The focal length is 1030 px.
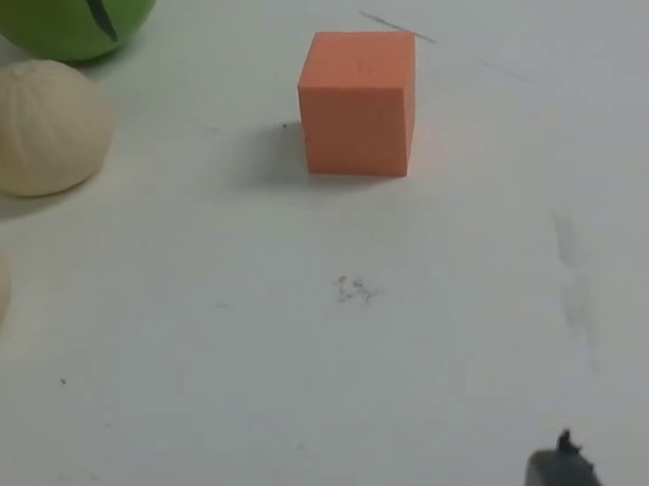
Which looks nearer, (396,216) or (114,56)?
(396,216)

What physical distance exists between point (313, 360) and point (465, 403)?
4.5 centimetres

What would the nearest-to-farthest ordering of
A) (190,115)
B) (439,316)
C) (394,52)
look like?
(439,316)
(394,52)
(190,115)

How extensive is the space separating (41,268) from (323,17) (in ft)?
0.558

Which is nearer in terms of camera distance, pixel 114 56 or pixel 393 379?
pixel 393 379

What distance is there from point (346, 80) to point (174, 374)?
0.364 feet

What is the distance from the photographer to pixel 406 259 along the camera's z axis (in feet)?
1.060

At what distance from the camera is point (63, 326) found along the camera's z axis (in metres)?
0.315

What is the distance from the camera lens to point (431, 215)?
338 millimetres

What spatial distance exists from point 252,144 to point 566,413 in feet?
0.513

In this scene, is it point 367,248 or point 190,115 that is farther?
point 190,115

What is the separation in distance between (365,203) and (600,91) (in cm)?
10.0

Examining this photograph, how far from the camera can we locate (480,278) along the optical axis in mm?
314

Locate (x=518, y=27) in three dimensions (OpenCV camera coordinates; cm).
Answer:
(7.6, -8.5, 41.4)

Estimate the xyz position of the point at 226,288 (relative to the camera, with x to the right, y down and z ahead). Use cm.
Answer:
(-3.1, 1.4, 32.1)

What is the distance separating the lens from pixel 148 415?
0.286 m

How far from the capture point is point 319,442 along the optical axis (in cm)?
27.5

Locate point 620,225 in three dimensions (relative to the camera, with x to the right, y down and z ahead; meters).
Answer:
(0.091, -0.005, 0.326)

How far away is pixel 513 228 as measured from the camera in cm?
33.0

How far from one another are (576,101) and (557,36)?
0.143 feet

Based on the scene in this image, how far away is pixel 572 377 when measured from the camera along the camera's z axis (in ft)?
0.932

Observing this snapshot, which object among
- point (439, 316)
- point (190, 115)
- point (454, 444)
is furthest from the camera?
point (190, 115)

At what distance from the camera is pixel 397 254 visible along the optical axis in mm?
325
